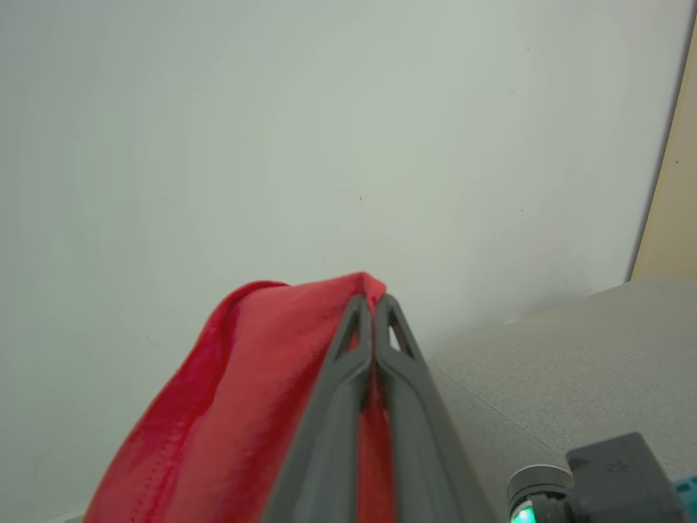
### Of the point at (578, 171) and the point at (367, 242), which is a longer way from the camera?
A) the point at (578, 171) B) the point at (367, 242)
A)

### What's the distance to the point at (168, 215) from the camera position?
A) 47.1 inches B) 22.7 inches
B)

### does the point at (429, 35) exceed 20 inches in distance from the camera
A) Yes B) No
A)

